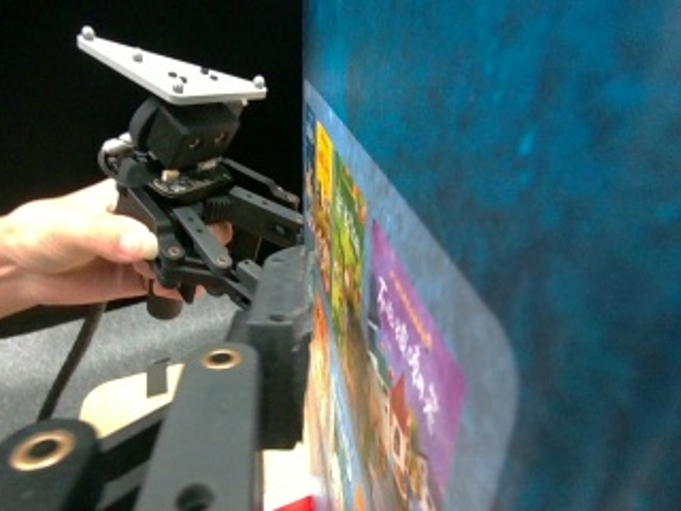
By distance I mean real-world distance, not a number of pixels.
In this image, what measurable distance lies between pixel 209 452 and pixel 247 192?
22.5cm

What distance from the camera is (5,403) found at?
4.188 feet

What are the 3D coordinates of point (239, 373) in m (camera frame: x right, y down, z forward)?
(-0.017, 0.020, 0.077)

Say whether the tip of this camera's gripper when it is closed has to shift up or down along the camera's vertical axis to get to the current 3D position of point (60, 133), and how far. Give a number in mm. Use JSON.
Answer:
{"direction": "up", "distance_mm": 241}

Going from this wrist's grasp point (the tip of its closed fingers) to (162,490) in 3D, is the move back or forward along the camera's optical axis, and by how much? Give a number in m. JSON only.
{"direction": "back", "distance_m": 0.057}

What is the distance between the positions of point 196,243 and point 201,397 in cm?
16.2

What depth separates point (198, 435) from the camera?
6.4 centimetres

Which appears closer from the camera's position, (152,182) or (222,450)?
(222,450)

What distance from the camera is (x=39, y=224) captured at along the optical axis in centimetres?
26.2

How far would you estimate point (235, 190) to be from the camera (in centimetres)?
27.4

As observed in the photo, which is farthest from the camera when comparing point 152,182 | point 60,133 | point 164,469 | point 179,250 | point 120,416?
point 60,133

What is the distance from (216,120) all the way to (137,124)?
1.63 inches

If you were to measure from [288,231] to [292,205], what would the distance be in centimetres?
2.0

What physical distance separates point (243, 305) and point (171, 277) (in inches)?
1.43

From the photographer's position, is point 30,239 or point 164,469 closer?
point 164,469

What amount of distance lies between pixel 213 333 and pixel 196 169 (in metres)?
1.218

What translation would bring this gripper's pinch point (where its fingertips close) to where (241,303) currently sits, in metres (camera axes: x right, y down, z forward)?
(-0.051, 0.016, 0.105)

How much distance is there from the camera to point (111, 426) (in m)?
0.411

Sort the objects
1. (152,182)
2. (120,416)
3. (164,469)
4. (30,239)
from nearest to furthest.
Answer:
(164,469)
(152,182)
(30,239)
(120,416)

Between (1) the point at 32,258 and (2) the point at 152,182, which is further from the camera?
(1) the point at 32,258

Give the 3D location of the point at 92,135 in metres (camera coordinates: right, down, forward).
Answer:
(-0.489, -0.237, 0.888)

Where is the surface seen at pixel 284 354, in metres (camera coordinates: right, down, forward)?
(-0.011, 0.020, 0.093)

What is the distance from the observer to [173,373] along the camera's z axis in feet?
1.541

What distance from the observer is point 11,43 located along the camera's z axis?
760mm

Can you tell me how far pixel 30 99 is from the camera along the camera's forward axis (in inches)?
31.85

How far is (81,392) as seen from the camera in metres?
1.215

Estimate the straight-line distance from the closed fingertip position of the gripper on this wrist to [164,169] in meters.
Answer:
0.184
